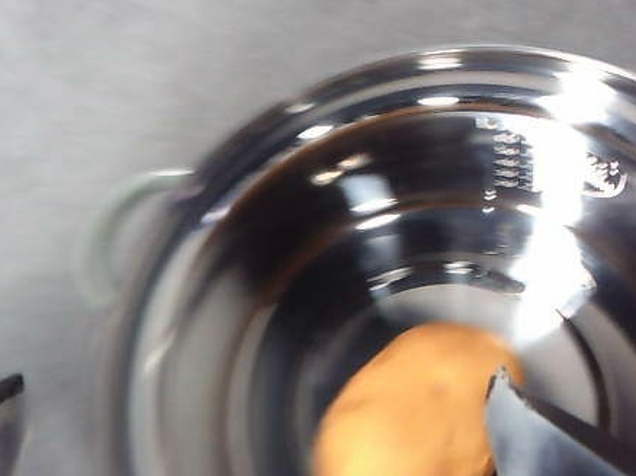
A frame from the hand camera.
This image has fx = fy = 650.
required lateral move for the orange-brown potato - right
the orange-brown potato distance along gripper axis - 74 millimetres
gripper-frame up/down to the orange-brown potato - down: 70 millimetres
